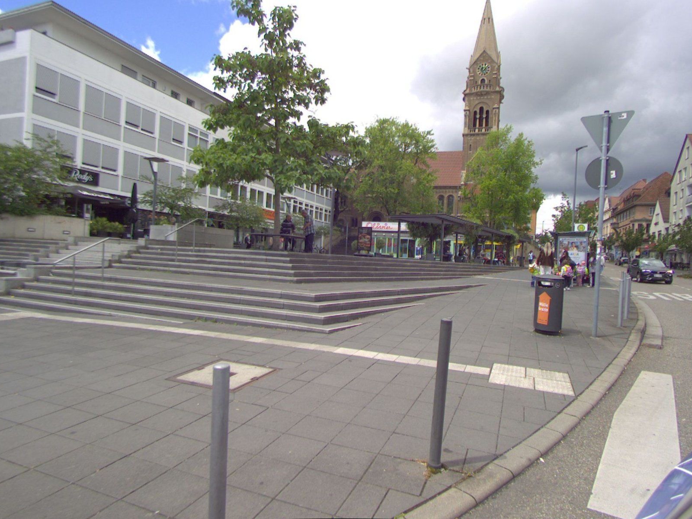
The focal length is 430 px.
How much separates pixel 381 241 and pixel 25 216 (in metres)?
39.3

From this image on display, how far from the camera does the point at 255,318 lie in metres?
7.85

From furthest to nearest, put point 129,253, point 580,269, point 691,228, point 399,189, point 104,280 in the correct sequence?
point 399,189, point 691,228, point 580,269, point 129,253, point 104,280

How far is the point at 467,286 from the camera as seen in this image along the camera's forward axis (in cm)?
1556

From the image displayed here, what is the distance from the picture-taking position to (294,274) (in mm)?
11164

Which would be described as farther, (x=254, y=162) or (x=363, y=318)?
(x=254, y=162)

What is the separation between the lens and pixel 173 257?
13.1 m

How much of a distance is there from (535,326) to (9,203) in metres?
21.4

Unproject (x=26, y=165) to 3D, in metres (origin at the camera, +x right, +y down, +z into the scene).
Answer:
(-13.79, -3.91, 18.41)

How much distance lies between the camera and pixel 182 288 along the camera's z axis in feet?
31.3

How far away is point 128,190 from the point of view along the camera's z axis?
3013 cm

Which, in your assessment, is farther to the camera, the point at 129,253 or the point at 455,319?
the point at 129,253

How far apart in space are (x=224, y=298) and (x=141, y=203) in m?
25.8

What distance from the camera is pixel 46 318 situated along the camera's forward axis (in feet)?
27.4

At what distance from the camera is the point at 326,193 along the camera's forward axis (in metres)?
62.7

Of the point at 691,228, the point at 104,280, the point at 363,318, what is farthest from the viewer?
the point at 691,228

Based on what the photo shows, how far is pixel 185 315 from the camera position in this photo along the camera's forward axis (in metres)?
8.46

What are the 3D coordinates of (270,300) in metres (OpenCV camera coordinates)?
(-1.48, 0.78, 8.48)

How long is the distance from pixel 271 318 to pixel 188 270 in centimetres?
516

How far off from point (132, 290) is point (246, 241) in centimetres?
2598

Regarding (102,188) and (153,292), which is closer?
(153,292)

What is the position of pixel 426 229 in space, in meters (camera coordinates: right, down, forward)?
(5.41, -1.94, 28.84)

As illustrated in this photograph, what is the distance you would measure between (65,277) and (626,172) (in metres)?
12.7
